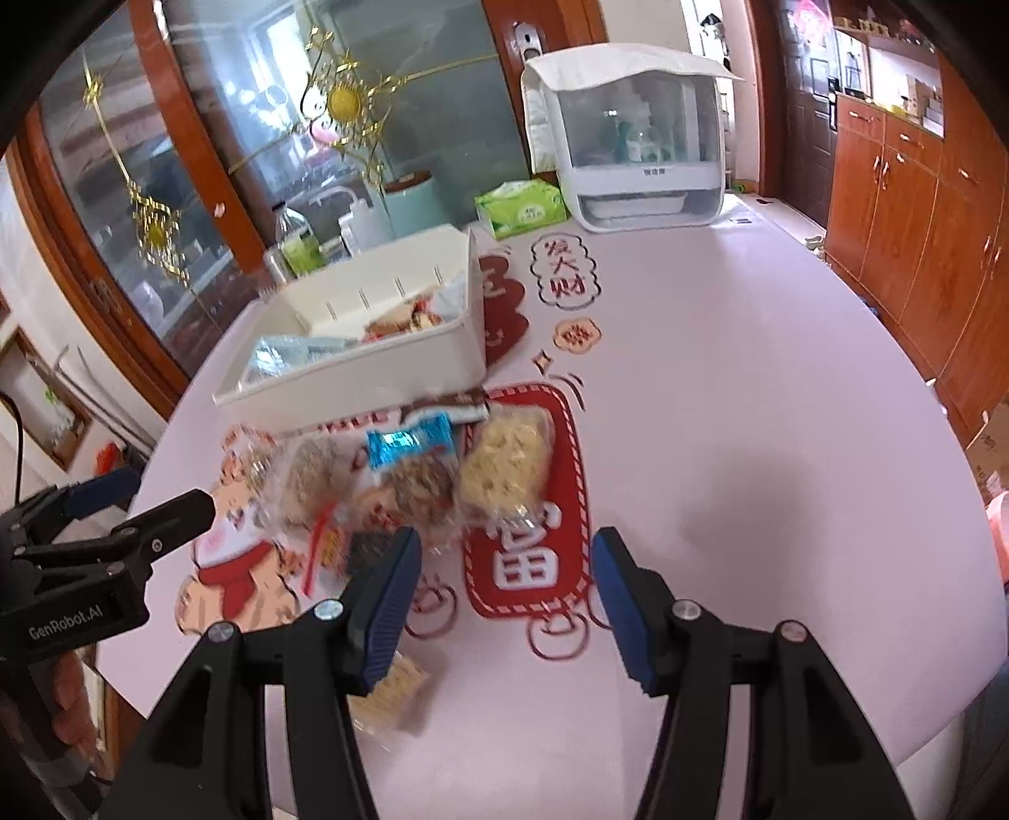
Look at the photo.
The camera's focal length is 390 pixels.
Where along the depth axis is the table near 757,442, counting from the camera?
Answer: 26.5 centimeters
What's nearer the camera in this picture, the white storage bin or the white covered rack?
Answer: The white storage bin
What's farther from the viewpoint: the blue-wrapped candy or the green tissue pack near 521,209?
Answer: The green tissue pack
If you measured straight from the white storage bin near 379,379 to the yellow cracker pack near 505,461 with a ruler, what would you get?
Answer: 15.2 centimeters
